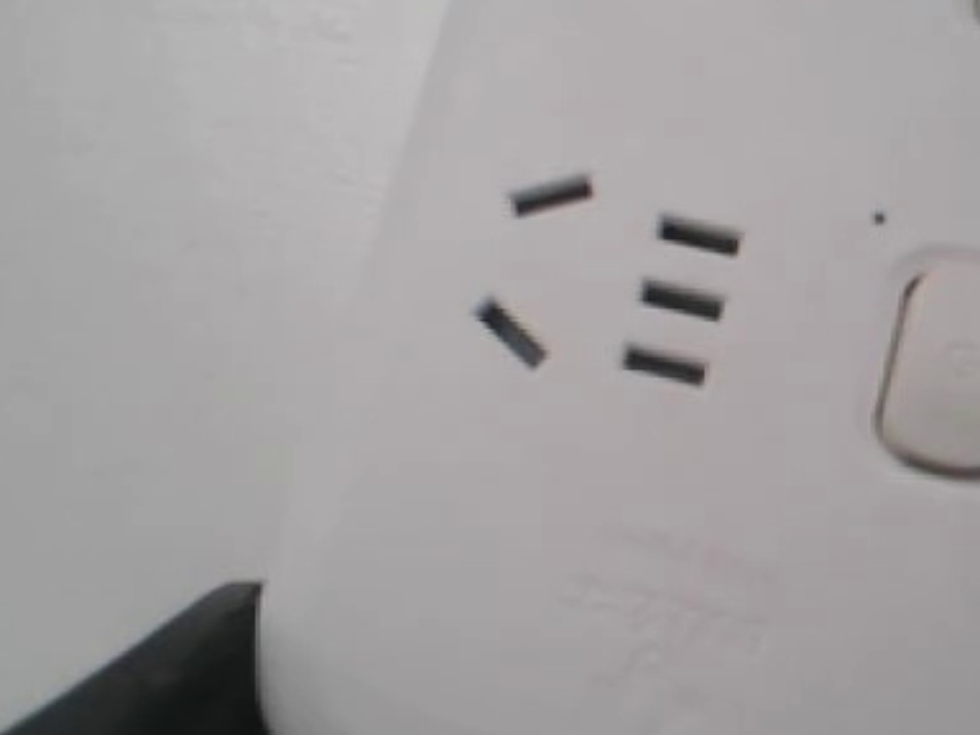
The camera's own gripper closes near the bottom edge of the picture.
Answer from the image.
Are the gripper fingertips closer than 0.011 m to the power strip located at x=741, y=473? No.
